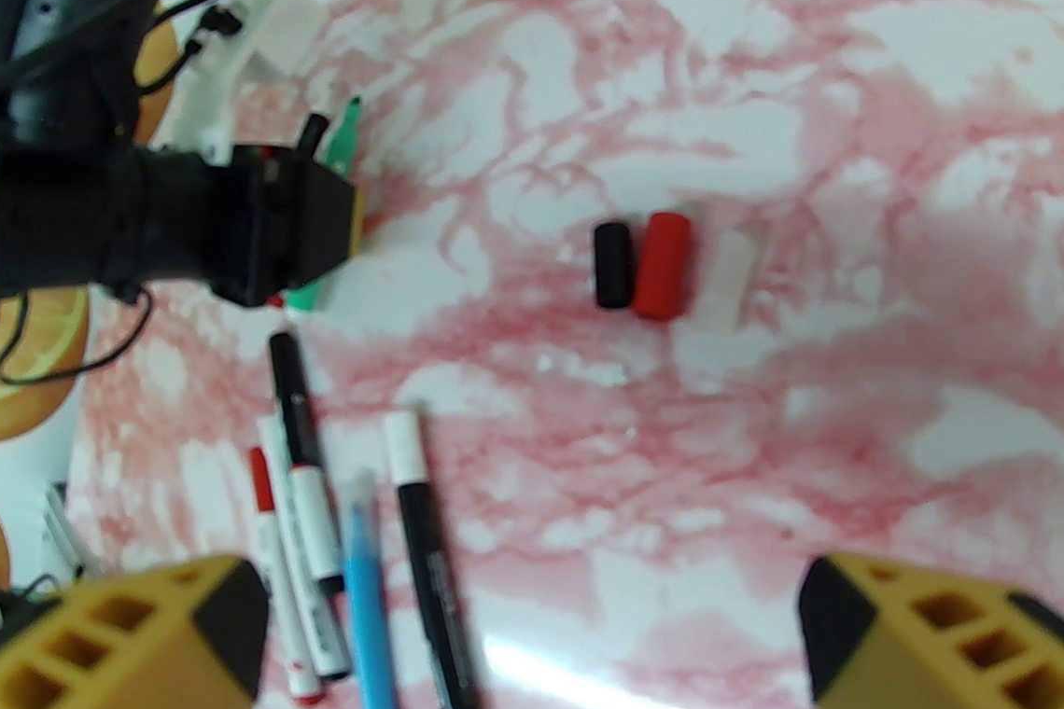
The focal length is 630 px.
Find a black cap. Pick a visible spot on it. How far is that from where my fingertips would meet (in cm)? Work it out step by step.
Where the fingertips would meet: pixel (549, 611), depth ≈ 9.0 cm
Black cap: pixel (612, 265), depth ≈ 22.8 cm
Forward = object depth − fingertip depth = 22.8 − 9.0 = 13.8 cm
Right of the fingertips ≈ 2.6 cm
Down from the fingertips ≈ -6.2 cm
Straight-line distance = √(forward² + right² + down²) = √(13.8² + 2.6² + (-6.2)²) = 15.4 cm
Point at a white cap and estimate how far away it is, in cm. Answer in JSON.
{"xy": [735, 271], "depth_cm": 21.5}
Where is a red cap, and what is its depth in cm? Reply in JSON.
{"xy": [663, 265], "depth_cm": 21.6}
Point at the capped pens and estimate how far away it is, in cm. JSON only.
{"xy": [371, 589], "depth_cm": 24.8}
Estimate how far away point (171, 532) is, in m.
0.36
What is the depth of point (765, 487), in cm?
18.9
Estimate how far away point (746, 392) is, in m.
0.20
